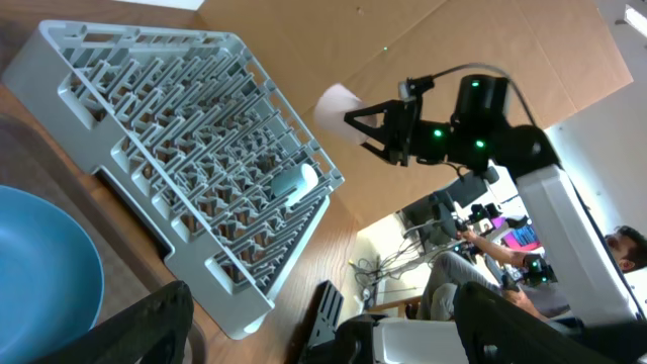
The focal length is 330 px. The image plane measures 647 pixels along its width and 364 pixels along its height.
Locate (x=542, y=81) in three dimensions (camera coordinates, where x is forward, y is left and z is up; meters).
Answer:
(0.786, -0.522, 0.244)

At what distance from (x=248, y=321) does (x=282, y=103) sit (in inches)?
21.17

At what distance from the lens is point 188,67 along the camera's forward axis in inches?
25.47

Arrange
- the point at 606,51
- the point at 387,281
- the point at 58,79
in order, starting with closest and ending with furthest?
the point at 58,79 < the point at 606,51 < the point at 387,281

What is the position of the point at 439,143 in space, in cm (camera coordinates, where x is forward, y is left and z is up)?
(45.6, -15.7, 5.5)

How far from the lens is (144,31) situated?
53.0cm

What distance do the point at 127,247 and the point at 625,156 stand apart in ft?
14.012

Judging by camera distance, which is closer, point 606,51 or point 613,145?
point 606,51

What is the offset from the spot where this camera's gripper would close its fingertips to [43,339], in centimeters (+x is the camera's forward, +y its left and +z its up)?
(21.8, 27.1, -11.7)

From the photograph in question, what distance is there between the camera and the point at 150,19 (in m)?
0.726

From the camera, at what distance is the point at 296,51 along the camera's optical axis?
89.7 cm

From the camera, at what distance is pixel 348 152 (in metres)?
0.981

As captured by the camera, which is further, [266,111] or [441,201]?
[441,201]

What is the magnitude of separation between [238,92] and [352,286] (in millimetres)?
1728

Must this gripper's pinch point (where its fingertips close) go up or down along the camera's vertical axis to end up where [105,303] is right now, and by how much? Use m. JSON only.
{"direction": "down", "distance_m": 0.107}

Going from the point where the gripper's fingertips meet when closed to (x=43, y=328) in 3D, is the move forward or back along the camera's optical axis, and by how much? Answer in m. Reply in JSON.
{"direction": "forward", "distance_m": 0.224}

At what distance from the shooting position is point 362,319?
520 mm

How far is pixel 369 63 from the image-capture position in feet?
2.841

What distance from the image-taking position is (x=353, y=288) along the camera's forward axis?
2193mm

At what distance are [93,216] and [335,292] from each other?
1.630 ft

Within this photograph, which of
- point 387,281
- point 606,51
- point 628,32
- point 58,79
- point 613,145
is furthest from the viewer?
point 613,145

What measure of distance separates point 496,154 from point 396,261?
2.462 m

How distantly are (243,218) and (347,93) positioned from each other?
12.05 inches

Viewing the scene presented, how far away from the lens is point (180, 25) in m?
0.810

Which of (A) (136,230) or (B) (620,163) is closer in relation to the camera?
(A) (136,230)

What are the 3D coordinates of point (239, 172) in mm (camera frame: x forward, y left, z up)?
(683, 181, 21)

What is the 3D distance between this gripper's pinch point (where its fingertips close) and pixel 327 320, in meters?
0.615
